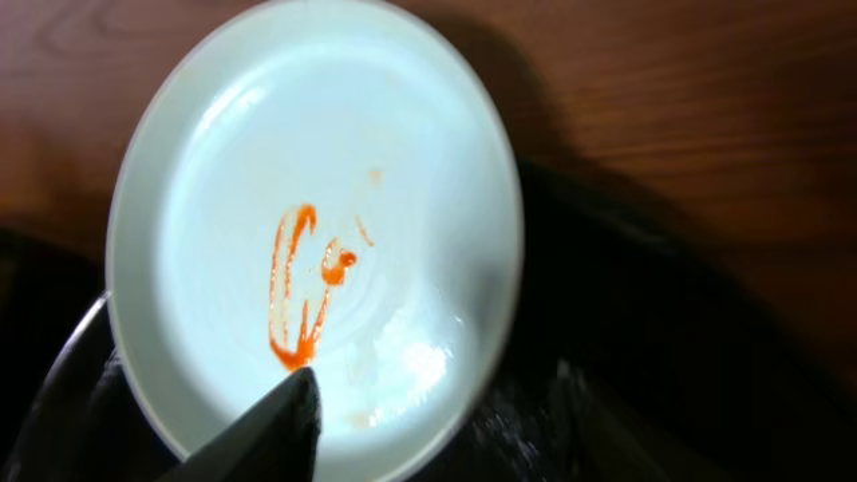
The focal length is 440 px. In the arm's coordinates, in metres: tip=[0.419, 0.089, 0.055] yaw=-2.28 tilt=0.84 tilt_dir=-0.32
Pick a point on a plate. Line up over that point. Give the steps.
Plate: at (308, 201)
Going straight down, the gripper lands at: (480, 397)
Error right in the image ≈ -0.069 m
Error up in the image ≈ 0.075 m
Image right, in the arm's axes = (cos(yaw), sin(yaw)) = (cos(-2.28), sin(-2.28)) = (-0.651, -0.759)
Image up, in the arm's axes = (-sin(yaw), cos(yaw)) = (0.759, -0.651)
Move = error right × image right + error up × image up = -0.069 × (-0.651, -0.759) + 0.075 × (0.759, -0.651) = (0.102, 0.004) m
Target = tip + move = (0.419, 0.089) + (0.102, 0.004) = (0.521, 0.093) m
Length of the move = √(0.102² + 0.004²) = 0.102 m
Lined up already (within 0.02 m)? 0.102 ≥ 0.02, so no
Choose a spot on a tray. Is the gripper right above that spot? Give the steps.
Tray: at (671, 322)
Going straight down, the gripper lands at: (480, 397)
Error right in the image ≈ 0.056 m
Error up in the image ≈ 0.022 m
Image right, in the arm's axes = (cos(yaw), sin(yaw)) = (cos(-2.28), sin(-2.28)) = (-0.651, -0.759)
Image up, in the arm's axes = (-sin(yaw), cos(yaw)) = (0.759, -0.651)
Move = error right × image right + error up × image up = 0.056 × (-0.651, -0.759) + 0.022 × (0.759, -0.651) = (-0.020, -0.057) m
Target = tip + move = (0.419, 0.089) + (-0.020, -0.057) = (0.399, 0.032) m
Length of the move = √((-0.020)² + (-0.057)²) = 0.060 m
Lined up (within 0.02 m)? 0.060 ≥ 0.02, so no
